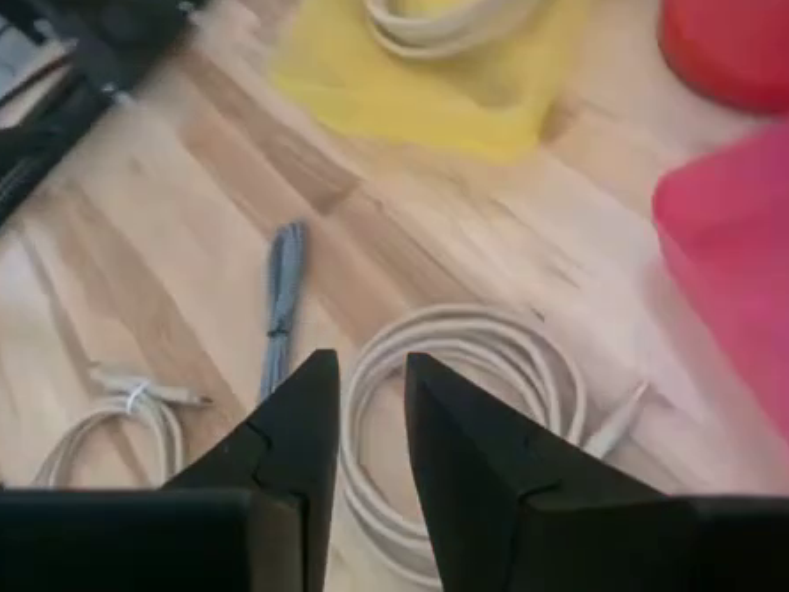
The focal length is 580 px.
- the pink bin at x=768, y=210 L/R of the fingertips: right
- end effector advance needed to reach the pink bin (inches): 7.9
